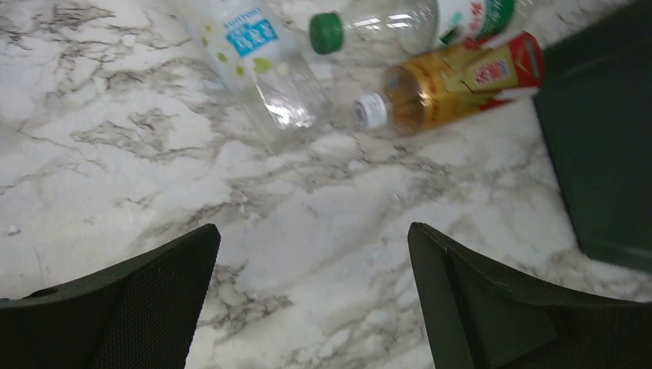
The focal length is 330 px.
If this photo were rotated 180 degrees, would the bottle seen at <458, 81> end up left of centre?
yes

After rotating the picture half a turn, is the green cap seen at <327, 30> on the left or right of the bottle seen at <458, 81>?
right

